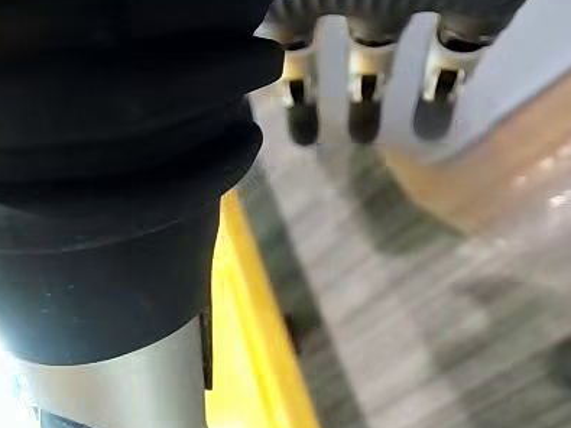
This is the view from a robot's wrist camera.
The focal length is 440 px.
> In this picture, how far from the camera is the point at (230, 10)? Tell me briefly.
52 mm from the camera.
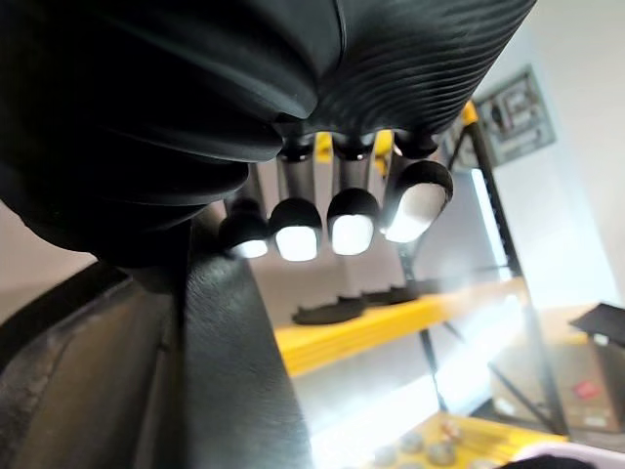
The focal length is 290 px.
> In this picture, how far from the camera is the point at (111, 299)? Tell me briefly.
143 mm from the camera.
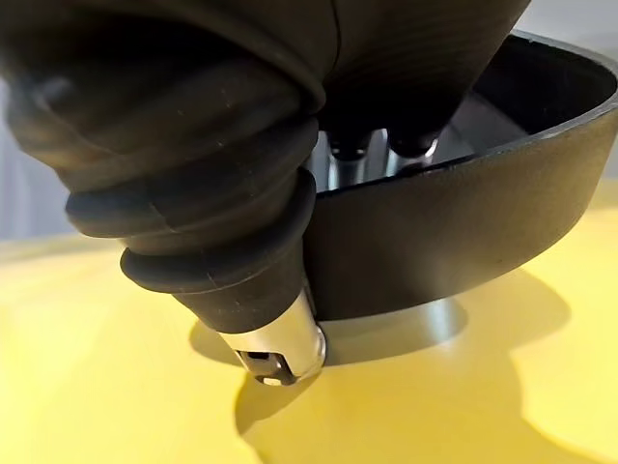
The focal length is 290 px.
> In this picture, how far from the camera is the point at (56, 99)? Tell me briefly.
38 mm from the camera.
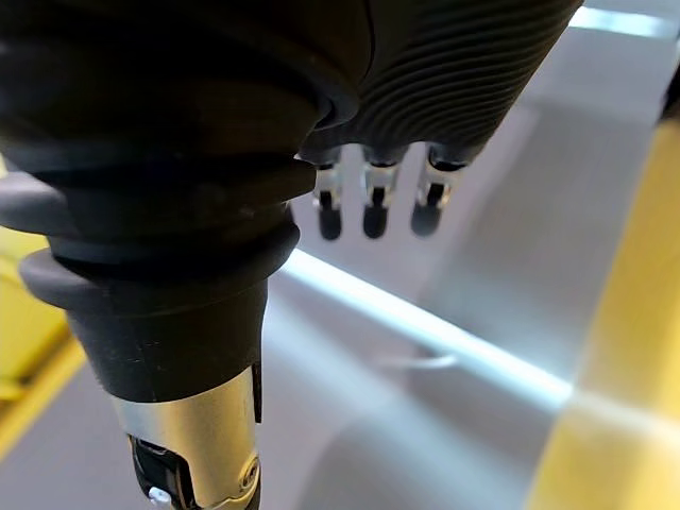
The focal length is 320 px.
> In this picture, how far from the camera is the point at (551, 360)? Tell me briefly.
649 mm from the camera.
